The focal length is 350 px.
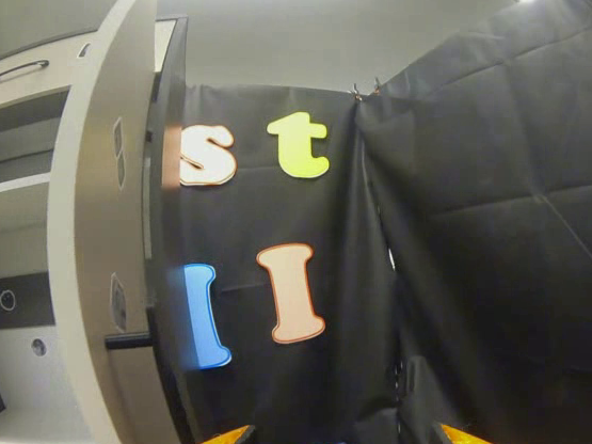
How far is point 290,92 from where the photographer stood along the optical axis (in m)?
1.166

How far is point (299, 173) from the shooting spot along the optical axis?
1.078 m

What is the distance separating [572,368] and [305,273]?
0.760m

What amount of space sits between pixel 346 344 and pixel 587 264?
756 millimetres

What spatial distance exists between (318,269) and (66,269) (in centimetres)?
91.2

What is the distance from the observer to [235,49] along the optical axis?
1.166 meters

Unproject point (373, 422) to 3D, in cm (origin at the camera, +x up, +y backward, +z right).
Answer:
(-71.7, -89.1, 23.5)

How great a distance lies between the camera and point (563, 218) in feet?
1.560

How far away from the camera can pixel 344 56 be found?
4.264 feet

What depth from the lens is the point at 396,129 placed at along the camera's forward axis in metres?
0.990

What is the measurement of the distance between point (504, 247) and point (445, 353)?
0.378m

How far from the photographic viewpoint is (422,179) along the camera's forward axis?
2.837 ft

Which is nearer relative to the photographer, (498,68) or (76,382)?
(76,382)

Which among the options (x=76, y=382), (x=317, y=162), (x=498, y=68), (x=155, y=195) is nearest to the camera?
(x=76, y=382)

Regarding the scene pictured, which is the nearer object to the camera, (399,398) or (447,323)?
(447,323)

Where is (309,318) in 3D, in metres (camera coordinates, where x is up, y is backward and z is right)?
(-0.319, -0.962, 0.037)

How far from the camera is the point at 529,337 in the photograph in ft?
1.730

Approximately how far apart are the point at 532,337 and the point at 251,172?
89.2cm

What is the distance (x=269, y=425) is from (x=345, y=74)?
1459mm

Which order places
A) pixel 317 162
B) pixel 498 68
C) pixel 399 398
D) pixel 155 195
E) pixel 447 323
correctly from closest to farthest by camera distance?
1. pixel 155 195
2. pixel 498 68
3. pixel 447 323
4. pixel 399 398
5. pixel 317 162

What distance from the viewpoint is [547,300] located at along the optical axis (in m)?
0.496

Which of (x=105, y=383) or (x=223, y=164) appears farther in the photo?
(x=223, y=164)

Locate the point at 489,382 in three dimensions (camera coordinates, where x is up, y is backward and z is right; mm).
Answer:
(-412, -618, 449)
